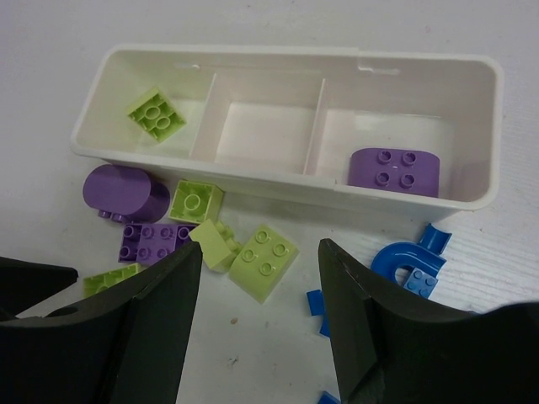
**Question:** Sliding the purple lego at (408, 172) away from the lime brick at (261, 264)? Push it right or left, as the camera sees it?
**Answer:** right

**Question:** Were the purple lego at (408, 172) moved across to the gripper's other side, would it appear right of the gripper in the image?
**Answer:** no

